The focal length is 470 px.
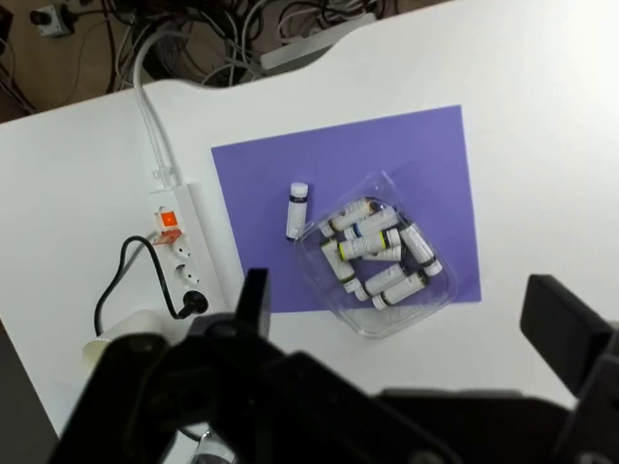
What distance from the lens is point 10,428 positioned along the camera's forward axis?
5.074 feet

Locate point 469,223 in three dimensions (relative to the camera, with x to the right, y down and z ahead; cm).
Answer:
(20.4, -1.1, 60.2)

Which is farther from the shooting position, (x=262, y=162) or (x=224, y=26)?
(x=224, y=26)

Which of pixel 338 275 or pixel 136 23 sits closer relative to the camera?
pixel 338 275

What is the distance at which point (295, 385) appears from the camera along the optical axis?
0.291ft

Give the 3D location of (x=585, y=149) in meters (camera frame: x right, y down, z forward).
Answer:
(0.316, -0.094, 0.542)

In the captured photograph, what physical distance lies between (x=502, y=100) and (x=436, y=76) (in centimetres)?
8.1

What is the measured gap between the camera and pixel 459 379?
0.690 m

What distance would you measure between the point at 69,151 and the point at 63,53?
113.2 centimetres

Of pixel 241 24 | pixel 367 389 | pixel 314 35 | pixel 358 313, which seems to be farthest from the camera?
pixel 241 24

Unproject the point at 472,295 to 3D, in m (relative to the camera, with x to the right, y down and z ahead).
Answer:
(0.220, 0.086, 0.637)

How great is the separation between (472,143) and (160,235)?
0.436 m

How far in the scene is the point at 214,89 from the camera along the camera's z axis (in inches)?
24.23

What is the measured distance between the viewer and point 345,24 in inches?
47.30

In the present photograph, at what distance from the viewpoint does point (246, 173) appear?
2.113 ft

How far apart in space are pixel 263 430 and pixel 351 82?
20.82 inches

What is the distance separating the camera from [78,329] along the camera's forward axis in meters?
0.820

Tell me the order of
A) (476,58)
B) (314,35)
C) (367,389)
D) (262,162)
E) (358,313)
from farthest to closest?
(314,35) > (367,389) > (358,313) > (262,162) > (476,58)

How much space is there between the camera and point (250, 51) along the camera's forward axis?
136.8 cm

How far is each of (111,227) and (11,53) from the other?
51.66 inches

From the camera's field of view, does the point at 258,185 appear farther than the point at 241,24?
No

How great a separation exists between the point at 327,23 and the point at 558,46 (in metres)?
0.845

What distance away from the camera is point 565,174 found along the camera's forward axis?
557mm
